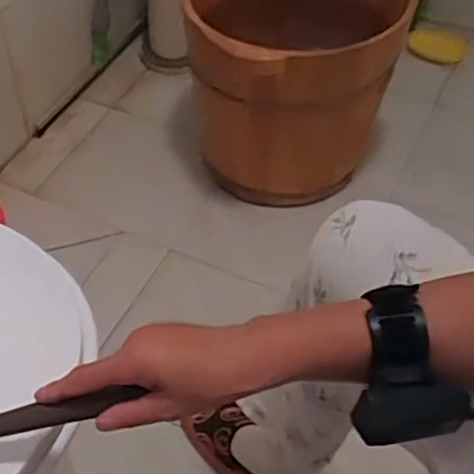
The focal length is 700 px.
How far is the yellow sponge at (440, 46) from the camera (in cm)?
158.3
